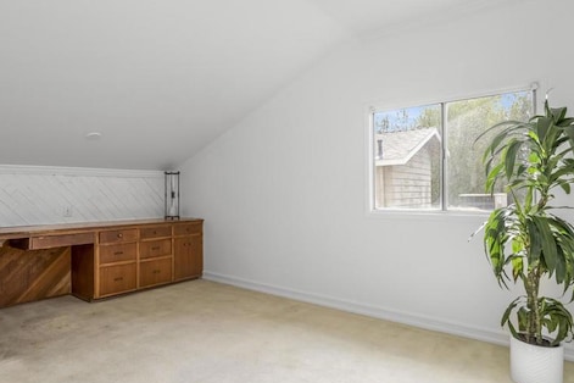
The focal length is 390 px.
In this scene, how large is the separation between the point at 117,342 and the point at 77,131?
2068mm

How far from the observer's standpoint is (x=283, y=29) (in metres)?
3.46

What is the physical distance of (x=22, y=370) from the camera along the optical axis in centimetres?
238

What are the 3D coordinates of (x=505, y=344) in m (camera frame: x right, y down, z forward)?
(1.64, 1.16, 3.11)

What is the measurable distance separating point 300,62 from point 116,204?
289cm

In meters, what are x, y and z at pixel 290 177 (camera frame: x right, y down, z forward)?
(0.03, -0.15, 4.32)

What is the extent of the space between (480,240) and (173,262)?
335 centimetres

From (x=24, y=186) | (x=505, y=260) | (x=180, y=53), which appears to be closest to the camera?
(x=505, y=260)

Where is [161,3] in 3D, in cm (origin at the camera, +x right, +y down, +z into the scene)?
(-90, -134, 270)

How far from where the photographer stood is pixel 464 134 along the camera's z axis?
11.2 feet

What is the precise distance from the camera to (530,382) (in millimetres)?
2448

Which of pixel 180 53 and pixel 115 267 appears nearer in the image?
pixel 180 53

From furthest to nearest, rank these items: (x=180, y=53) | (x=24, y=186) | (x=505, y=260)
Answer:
(x=24, y=186) → (x=180, y=53) → (x=505, y=260)

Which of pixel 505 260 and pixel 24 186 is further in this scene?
pixel 24 186

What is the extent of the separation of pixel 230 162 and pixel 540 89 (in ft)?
10.4

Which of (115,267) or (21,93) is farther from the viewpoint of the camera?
(115,267)

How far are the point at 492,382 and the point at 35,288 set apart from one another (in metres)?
4.20

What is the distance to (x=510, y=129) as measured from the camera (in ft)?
8.36

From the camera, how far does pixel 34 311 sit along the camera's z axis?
3.57m

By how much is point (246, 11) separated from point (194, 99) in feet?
3.92

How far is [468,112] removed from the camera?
3.39m

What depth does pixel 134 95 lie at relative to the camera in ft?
11.5

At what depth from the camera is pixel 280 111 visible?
4394 mm
